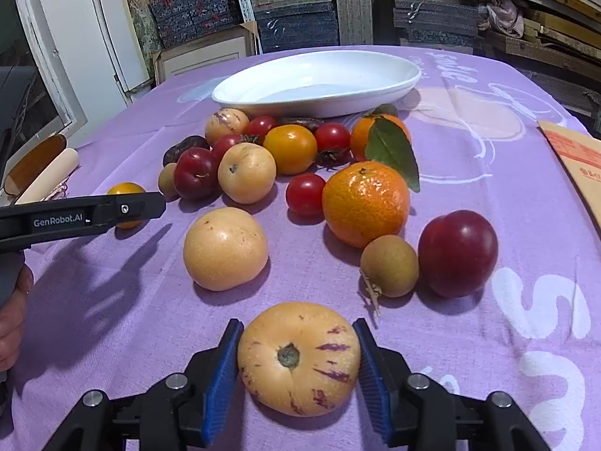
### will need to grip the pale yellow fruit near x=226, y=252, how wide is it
Maybe 4.4 cm.

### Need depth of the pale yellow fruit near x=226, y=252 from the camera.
It's roughly 13.5 cm from the lens.

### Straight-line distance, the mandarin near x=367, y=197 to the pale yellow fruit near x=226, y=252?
Around 7.2 cm, point to point.

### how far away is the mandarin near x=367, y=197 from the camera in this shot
Close to 13.4 cm.

